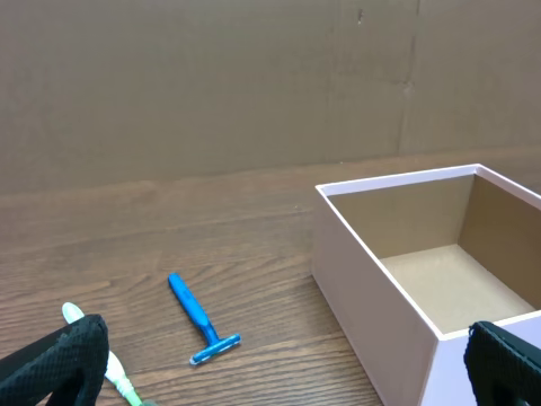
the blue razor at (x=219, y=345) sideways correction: left 0.056 meters
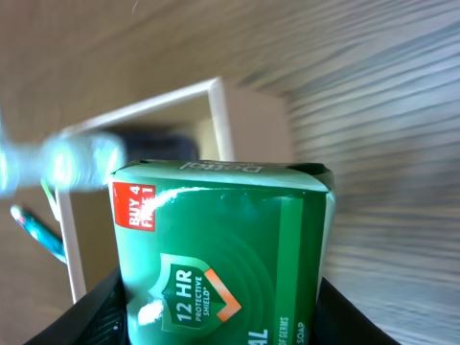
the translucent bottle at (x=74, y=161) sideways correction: left 0.099 meters
